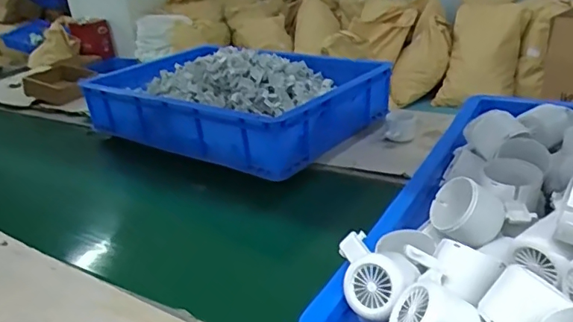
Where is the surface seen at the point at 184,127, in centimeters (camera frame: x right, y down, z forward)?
(-18.7, -6.1, 94.8)

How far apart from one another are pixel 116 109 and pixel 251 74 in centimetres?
27.7

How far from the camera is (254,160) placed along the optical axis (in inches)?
35.26

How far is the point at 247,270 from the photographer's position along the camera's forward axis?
1.047m

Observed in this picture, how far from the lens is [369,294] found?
0.440 metres

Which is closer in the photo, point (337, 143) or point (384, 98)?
point (337, 143)

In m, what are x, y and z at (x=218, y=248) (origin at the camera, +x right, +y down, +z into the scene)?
(-0.137, 0.177, 1.046)

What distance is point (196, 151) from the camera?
37.98 inches

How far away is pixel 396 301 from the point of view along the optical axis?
41.9 cm

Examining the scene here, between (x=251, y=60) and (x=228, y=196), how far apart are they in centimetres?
28.8

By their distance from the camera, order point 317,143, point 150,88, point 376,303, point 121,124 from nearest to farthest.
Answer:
1. point 376,303
2. point 317,143
3. point 121,124
4. point 150,88

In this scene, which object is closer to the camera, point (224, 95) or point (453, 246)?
point (453, 246)

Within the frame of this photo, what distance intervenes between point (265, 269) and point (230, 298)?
105 millimetres

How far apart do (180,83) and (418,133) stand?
19.82 inches

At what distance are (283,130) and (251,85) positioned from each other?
0.734ft

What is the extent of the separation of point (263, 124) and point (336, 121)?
0.182 metres

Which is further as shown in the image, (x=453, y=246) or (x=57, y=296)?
(x=57, y=296)

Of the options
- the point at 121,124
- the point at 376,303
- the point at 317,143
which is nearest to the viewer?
the point at 376,303

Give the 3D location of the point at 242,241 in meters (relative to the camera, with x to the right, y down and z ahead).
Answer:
(-0.087, 0.161, 1.028)

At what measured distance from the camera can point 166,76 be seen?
1149mm

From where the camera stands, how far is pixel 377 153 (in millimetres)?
986

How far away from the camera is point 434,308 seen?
1.231ft

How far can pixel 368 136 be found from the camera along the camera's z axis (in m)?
1.036
